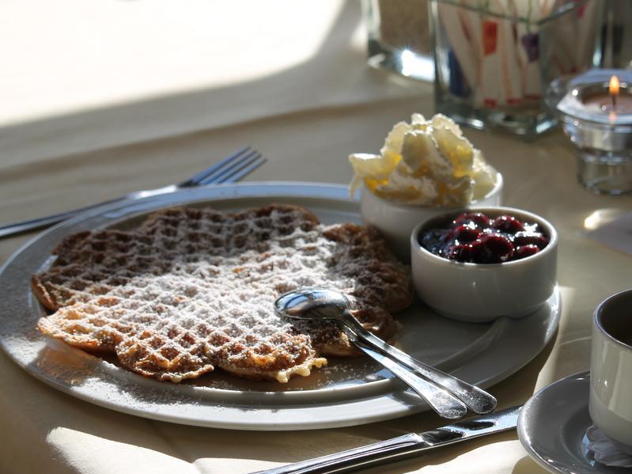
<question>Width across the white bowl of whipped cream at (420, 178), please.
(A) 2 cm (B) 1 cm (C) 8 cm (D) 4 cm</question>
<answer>(C) 8 cm</answer>
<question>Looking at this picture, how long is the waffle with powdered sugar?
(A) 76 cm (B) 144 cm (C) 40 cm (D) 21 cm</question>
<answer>(D) 21 cm</answer>
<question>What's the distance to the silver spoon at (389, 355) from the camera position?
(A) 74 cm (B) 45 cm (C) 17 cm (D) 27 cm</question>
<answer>(A) 74 cm</answer>
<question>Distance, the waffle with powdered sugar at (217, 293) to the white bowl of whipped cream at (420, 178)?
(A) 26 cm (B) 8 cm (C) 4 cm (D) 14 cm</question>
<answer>(D) 14 cm</answer>
